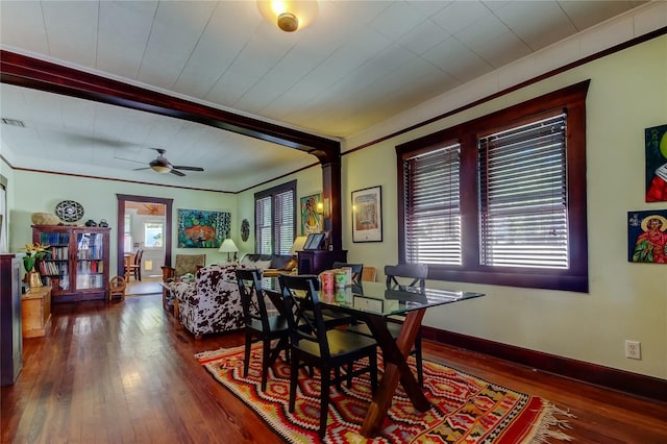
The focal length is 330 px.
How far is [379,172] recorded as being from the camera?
4410 mm

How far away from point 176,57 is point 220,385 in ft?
8.99

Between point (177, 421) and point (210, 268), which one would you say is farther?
point (210, 268)

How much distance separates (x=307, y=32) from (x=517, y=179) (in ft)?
7.35

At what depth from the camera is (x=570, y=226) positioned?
267 cm

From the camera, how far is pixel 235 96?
3525mm

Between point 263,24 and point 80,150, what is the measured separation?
493 cm

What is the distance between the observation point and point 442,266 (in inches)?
143

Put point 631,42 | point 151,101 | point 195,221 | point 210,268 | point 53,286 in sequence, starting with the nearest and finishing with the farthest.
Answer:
point 631,42
point 151,101
point 210,268
point 53,286
point 195,221

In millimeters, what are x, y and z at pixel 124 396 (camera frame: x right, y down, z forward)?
(-1533, 1281, 2396)

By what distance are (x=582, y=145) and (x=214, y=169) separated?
6245mm

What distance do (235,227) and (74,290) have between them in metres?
3.60

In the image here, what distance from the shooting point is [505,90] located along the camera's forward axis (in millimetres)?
3117

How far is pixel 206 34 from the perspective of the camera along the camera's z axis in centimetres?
249

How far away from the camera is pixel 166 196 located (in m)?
7.75

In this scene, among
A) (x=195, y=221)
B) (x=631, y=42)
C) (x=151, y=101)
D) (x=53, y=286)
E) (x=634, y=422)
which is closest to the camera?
(x=634, y=422)

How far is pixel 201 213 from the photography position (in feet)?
26.9

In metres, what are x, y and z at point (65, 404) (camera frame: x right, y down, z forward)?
(-1.87, 1.27, 2.27)

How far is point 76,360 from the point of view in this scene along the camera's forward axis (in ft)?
10.3

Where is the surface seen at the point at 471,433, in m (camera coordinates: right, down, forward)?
(0.81, 1.24, 1.92)

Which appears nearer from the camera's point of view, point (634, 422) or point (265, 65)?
point (634, 422)

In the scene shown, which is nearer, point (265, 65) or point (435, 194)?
point (265, 65)

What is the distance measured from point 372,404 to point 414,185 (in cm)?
266
